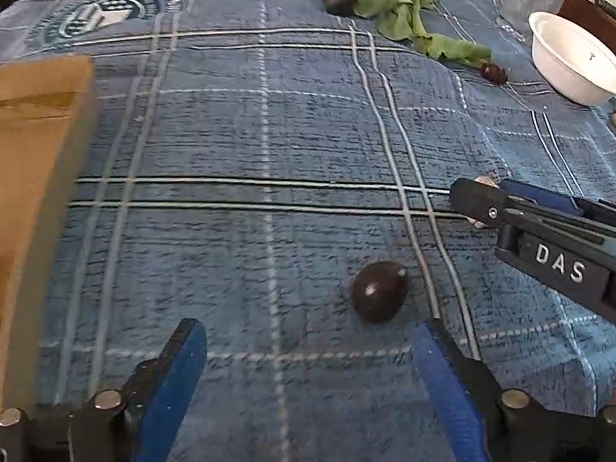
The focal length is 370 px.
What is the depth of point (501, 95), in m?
0.28
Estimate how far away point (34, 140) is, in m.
0.17
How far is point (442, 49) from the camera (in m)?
0.29
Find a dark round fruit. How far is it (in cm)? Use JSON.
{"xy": [378, 292], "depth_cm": 13.7}
